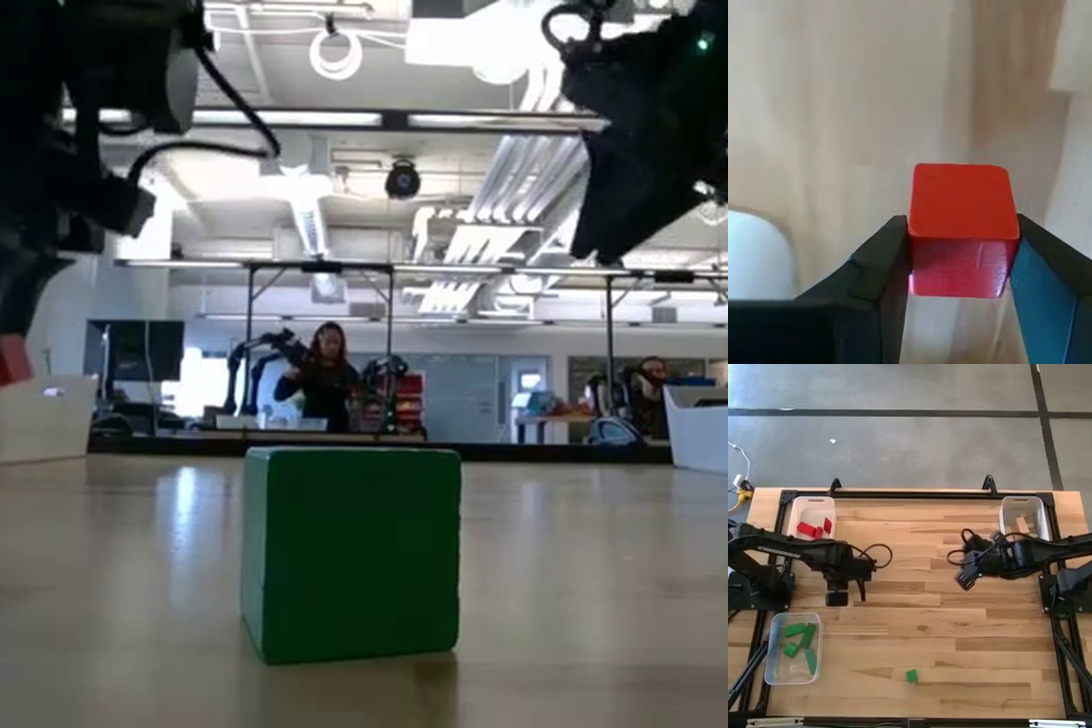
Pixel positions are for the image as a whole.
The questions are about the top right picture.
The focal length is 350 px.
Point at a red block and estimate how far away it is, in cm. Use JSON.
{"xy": [963, 232], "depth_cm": 8.9}
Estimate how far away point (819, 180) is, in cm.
18.6
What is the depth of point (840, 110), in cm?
16.6
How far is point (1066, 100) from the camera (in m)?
0.146
